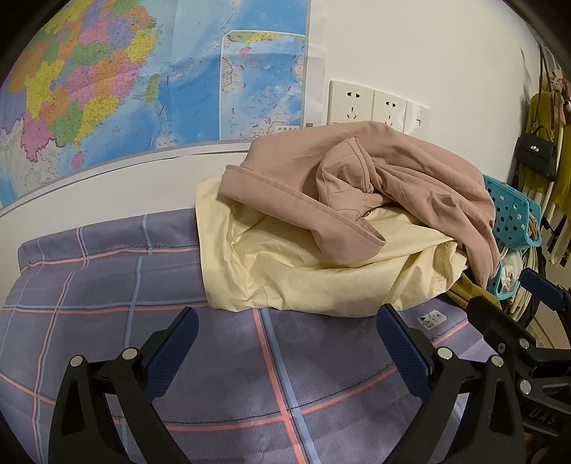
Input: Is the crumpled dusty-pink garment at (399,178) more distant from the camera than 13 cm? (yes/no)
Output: Yes.
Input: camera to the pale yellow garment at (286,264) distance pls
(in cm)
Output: Approximately 24.7 cm.
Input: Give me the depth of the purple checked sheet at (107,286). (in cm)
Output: Approximately 24.9 cm.
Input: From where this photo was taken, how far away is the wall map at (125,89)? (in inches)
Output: Approximately 8.1 in.
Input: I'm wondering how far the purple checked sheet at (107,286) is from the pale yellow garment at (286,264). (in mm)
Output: Approximately 269 mm.
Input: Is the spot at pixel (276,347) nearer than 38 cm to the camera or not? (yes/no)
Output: Yes.
